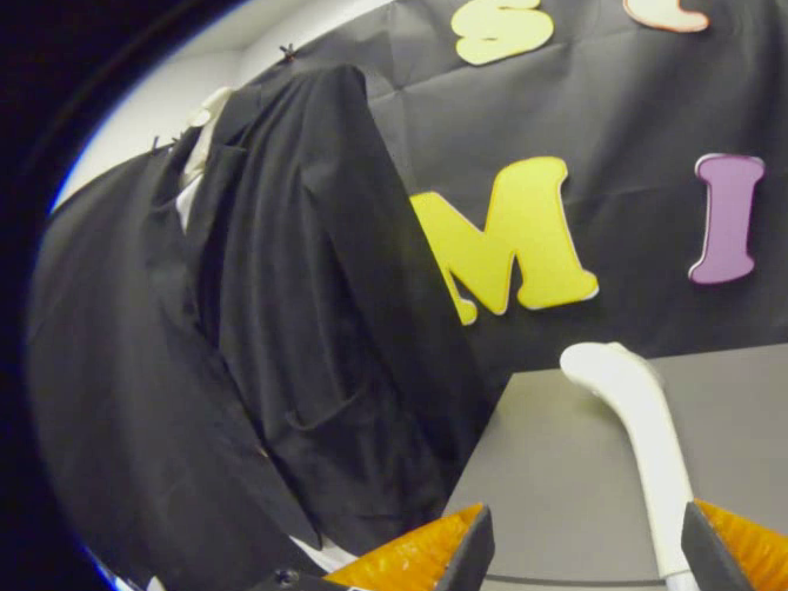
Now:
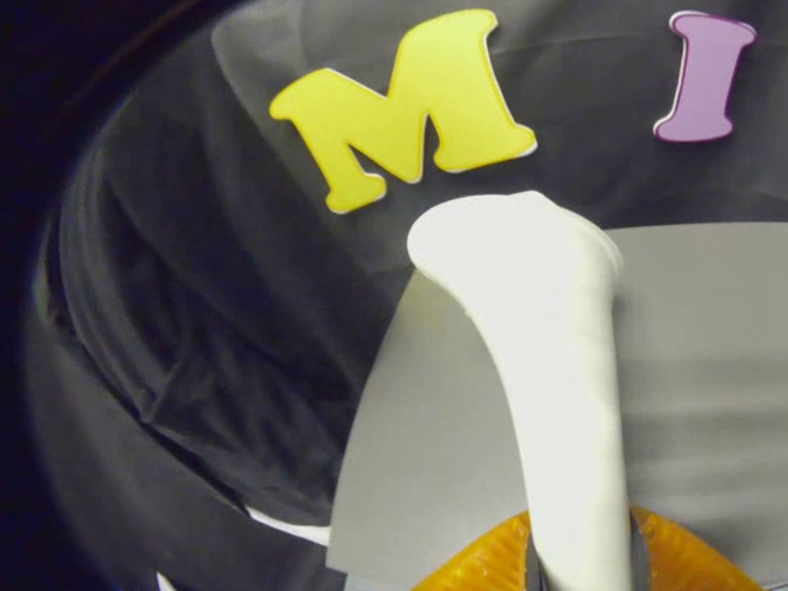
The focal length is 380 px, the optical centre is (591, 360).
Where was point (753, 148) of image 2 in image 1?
[773, 279]
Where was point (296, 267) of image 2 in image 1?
[443, 360]
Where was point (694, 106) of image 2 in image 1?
[721, 248]
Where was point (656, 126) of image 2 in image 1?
[691, 270]
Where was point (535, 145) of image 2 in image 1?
[597, 289]
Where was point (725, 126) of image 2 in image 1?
[747, 264]
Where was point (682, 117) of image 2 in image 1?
[712, 259]
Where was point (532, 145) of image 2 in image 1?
[595, 289]
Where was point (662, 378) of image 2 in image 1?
[693, 446]
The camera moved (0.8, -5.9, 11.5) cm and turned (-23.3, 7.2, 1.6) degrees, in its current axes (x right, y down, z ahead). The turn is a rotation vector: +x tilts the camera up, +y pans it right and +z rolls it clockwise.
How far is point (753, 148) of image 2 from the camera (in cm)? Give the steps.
Match in image 1: (773, 279)
Lens distortion: too large to triangulate
Estimated depth ≈ 53.7 cm
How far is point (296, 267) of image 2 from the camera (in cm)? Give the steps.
Match in image 1: (443, 360)
Lens distortion: too large to triangulate
Estimated depth ≈ 18.2 cm
